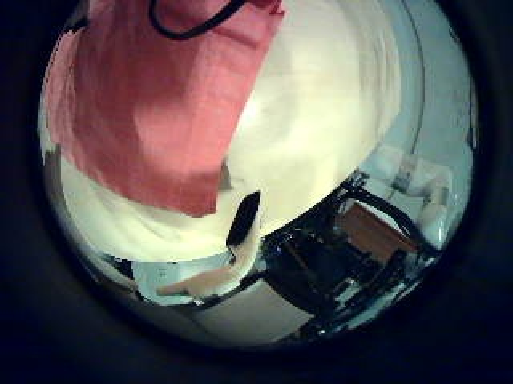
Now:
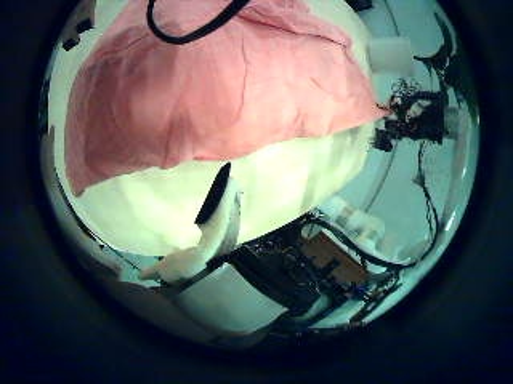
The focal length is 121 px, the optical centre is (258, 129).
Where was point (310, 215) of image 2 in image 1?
[349, 183]
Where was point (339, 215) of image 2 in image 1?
[396, 173]
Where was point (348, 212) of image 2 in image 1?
[410, 165]
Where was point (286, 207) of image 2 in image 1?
[303, 165]
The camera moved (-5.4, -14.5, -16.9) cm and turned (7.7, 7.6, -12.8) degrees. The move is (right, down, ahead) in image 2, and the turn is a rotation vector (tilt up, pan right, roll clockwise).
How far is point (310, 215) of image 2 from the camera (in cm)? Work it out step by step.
In image 1: (349, 183)
Lens distortion: too large to triangulate
Depth ≈ 44.1 cm
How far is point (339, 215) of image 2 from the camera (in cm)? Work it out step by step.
In image 1: (396, 173)
Lens distortion: too large to triangulate
Depth ≈ 34.5 cm
